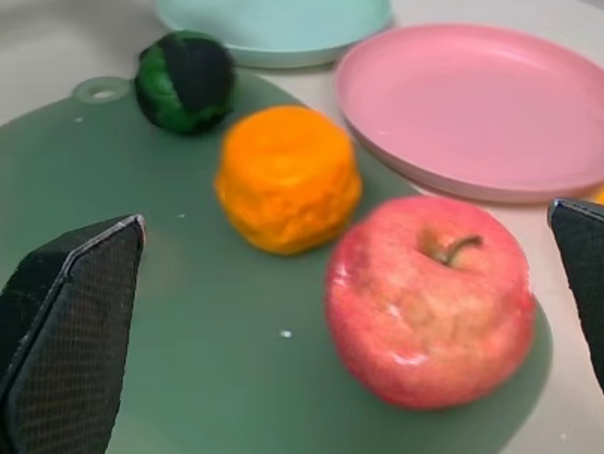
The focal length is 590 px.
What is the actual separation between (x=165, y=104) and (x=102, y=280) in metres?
0.267

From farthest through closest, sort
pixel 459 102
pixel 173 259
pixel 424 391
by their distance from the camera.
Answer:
pixel 459 102, pixel 173 259, pixel 424 391

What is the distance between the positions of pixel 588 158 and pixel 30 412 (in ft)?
1.187

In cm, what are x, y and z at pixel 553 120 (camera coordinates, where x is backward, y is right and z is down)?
(-39.0, 16.6, -7.1)

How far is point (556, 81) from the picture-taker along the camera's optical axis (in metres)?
0.420

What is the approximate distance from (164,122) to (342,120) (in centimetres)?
11.5

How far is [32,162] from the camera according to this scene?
33.3 centimetres

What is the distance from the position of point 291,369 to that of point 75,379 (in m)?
0.185

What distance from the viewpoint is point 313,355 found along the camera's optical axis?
254 millimetres

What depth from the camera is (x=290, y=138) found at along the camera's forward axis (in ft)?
0.892

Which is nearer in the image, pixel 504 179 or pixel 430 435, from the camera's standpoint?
pixel 430 435

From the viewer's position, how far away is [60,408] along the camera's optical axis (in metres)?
0.066

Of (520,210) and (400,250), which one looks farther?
(520,210)

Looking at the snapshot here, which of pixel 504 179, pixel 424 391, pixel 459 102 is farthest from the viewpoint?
pixel 459 102

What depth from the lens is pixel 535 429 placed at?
0.779ft

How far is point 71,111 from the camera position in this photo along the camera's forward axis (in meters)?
0.369

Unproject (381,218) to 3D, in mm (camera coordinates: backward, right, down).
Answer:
(-223, 30, -4)

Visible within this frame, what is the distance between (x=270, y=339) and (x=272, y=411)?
33mm

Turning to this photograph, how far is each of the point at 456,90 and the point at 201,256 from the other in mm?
229

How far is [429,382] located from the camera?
20.4cm

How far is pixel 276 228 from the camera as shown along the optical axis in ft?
0.867

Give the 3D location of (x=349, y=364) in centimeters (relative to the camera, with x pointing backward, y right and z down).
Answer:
(-22.2, 1.8, 5.1)

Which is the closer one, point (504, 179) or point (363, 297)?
point (363, 297)
